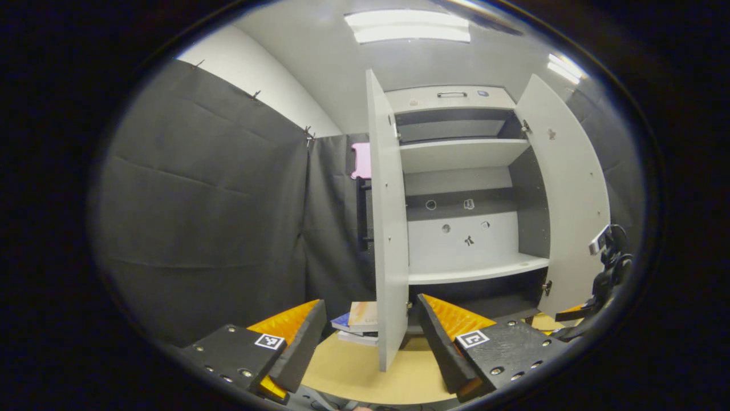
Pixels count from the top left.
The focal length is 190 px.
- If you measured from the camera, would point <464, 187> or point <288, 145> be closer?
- Point <464, 187>.
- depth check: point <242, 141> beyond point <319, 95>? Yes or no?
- No.
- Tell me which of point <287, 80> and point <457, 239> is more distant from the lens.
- Point <287, 80>.
